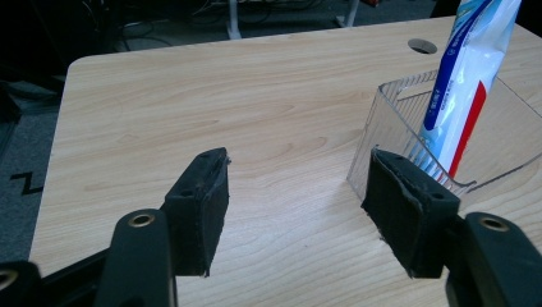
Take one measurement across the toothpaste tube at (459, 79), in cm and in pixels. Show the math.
True size ≈ 4.1 cm
Opposite edges: (438, 72), (489, 89)
Size in pixels = √((489 - 438)² + (89 - 72)²) = 54 px
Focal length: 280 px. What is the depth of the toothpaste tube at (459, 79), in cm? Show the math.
Distance from the camera = focal length × true size / size in pixels = 280 × 4.1 / 54 = 21.3 cm
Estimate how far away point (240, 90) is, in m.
0.373
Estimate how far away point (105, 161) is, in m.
0.288
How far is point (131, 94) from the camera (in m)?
0.354
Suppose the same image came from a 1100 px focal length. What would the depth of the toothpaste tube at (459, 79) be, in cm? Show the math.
Distance from the camera = focal length × true size / size in pixels = 1100 × 4.1 / 54 = 83.5 cm
